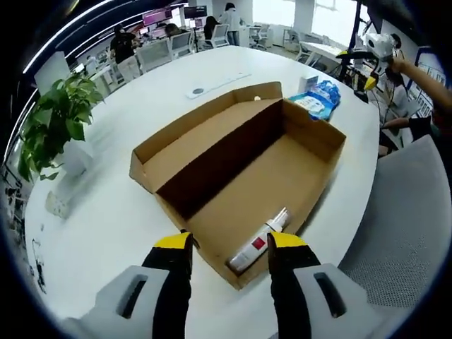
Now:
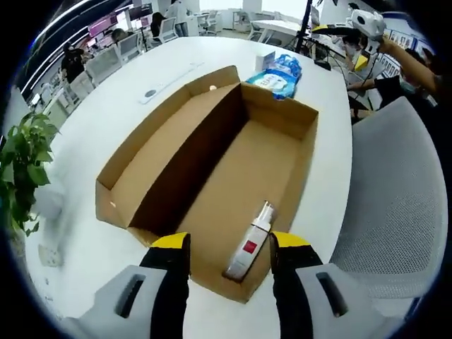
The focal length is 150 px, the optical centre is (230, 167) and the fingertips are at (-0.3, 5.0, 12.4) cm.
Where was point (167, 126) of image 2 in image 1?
[209, 122]
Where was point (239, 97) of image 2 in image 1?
[279, 111]
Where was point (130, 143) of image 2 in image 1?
[171, 130]
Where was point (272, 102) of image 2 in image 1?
[307, 122]
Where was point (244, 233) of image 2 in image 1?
[257, 230]
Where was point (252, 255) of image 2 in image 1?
[259, 251]
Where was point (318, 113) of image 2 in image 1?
[345, 138]
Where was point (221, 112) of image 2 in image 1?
[260, 121]
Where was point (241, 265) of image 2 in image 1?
[246, 258]
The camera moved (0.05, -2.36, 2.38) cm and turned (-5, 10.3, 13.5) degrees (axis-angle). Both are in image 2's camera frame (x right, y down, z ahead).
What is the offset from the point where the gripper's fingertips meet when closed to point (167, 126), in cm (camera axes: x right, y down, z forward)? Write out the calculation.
Match in image 1: (209, 122)
Lens distortion: too large to triangulate
Depth by eye ≈ 26.8 cm
Right of the camera ≈ -12.4 cm
Down from the camera ≈ -8.2 cm
Offset = (right, down, depth) − fingertips = (-12.4, -8.2, 26.8) − (-0.3, 5.0, 12.4) = (-12.1, -13.2, 14.4) cm
If I closed now, would that point be between the fingertips? no
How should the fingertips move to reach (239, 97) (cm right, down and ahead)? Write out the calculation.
Match in image 1: (279, 111)
Lens distortion: small
Corrected for the turn = (279, 111) rotated by (5, -10.3, -13.5) degrees = (236, 91)
Shift in y = 91 − 97 = -6 px, too small to triangulate
Depth by eye ≈ 25.9 cm
Right of the camera ≈ 1.5 cm
Down from the camera ≈ -13.3 cm
Offset = (right, down, depth) − fingertips = (1.5, -13.3, 25.9) − (-0.3, 5.0, 12.4) = (1.8, -18.3, 13.5) cm
If I closed now, would that point be between the fingertips? no
